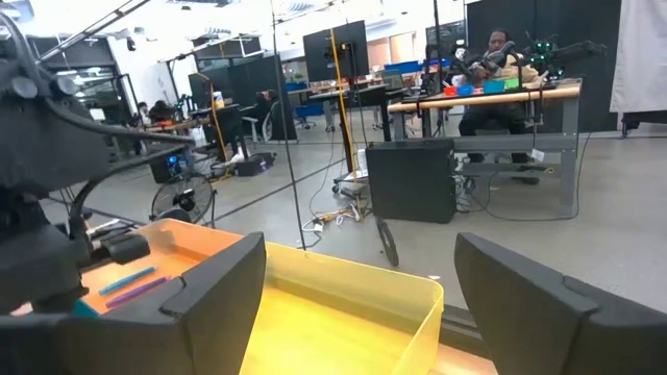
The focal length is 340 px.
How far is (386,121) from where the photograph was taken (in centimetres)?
318.6

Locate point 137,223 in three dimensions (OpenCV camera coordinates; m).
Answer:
(-2.020, 0.347, 3.510)

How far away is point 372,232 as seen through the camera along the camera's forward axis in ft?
8.332

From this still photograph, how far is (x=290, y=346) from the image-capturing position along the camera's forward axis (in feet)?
1.139

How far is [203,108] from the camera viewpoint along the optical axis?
4928 millimetres

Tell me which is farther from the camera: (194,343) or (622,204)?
(622,204)

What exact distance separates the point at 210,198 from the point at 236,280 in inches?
125.54

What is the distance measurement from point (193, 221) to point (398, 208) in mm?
1771

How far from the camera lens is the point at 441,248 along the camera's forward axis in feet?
7.186

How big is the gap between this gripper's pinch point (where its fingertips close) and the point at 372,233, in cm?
245.1

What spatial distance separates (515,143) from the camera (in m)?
2.420

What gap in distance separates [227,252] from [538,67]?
2.838 meters

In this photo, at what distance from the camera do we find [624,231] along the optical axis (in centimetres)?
205.3

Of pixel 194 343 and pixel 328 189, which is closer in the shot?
pixel 194 343

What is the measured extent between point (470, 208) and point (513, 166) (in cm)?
48.9

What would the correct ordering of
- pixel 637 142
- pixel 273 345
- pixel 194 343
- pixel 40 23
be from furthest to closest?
pixel 40 23 > pixel 637 142 > pixel 273 345 > pixel 194 343

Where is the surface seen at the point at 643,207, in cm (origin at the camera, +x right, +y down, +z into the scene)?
(214.3, 12.0, 228.5)

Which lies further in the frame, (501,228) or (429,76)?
(429,76)

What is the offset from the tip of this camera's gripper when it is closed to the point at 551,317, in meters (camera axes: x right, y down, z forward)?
(0.034, 0.007, -0.042)

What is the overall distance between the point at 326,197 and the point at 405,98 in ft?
4.029

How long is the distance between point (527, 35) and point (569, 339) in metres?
4.503

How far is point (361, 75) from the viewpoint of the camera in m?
2.848

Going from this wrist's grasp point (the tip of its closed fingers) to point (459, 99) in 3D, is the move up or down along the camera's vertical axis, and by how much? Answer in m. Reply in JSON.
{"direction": "up", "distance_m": 0.658}

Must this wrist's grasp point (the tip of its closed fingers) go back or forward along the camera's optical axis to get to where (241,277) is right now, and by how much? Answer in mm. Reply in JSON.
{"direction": "back", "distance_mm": 27}

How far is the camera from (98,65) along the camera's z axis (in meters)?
5.522

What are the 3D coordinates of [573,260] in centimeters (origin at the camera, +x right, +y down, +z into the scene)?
(135.2, 39.3, 185.6)

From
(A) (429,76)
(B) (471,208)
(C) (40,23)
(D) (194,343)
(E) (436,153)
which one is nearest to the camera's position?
(D) (194,343)
